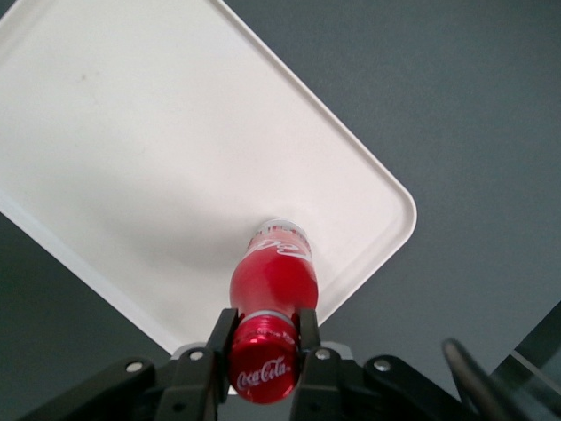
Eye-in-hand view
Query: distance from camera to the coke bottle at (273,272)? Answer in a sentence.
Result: Measured from the camera, the coke bottle at (273,272) is 16.3 centimeters away.
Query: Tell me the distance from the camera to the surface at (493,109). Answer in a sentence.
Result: The camera sees the surface at (493,109) at a depth of 29.6 centimeters.
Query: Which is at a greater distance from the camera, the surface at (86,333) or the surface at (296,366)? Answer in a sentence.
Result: Of the pair the surface at (86,333) and the surface at (296,366), the one farther out is the surface at (86,333).
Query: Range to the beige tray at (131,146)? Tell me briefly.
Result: The depth of the beige tray at (131,146) is 29.1 centimeters.
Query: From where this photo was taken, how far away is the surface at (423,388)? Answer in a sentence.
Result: The photo places the surface at (423,388) at a depth of 8.9 centimeters.
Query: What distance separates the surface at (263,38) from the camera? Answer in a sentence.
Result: The surface at (263,38) appears at a camera distance of 28.1 centimeters.
